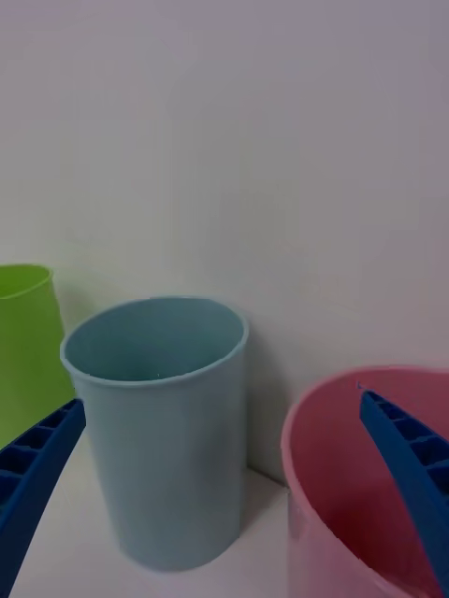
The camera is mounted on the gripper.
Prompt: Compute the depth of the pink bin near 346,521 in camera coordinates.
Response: 11.5 inches

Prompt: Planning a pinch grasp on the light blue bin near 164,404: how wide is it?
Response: 5.5 inches

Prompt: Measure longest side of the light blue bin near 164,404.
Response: 10.4 inches

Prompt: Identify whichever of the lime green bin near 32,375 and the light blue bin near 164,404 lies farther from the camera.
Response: The lime green bin

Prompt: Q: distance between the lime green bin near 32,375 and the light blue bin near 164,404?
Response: 11.8 inches

